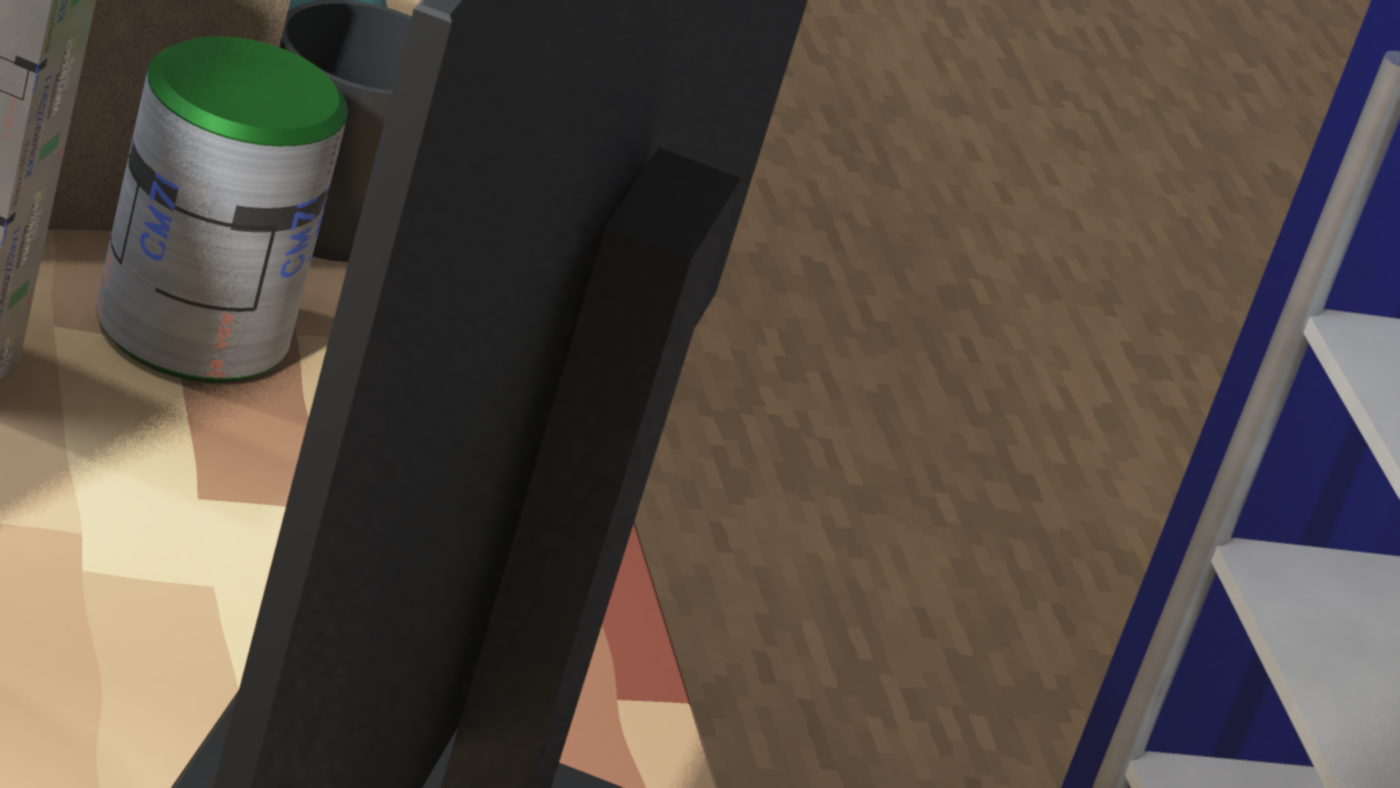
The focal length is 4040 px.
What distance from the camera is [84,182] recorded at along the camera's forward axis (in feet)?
5.09

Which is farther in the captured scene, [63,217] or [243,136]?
[63,217]

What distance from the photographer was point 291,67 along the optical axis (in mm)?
1486

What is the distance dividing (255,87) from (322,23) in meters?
0.14

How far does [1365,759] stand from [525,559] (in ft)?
4.07

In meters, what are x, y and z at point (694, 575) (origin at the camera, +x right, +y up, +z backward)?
(-0.004, -0.145, -3.222)

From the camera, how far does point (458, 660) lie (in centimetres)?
113.6

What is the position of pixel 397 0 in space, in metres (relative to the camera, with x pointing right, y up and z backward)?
(-0.135, 0.176, -1.802)

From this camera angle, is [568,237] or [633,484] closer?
[568,237]

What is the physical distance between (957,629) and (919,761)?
0.20 meters

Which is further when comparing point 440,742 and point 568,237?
point 440,742

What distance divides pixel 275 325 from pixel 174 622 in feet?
0.54

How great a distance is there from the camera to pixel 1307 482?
268.2cm

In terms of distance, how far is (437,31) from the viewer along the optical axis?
2.574 feet

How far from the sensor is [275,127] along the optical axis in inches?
56.87

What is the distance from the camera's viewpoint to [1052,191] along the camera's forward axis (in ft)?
13.00

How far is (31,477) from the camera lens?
141.6cm
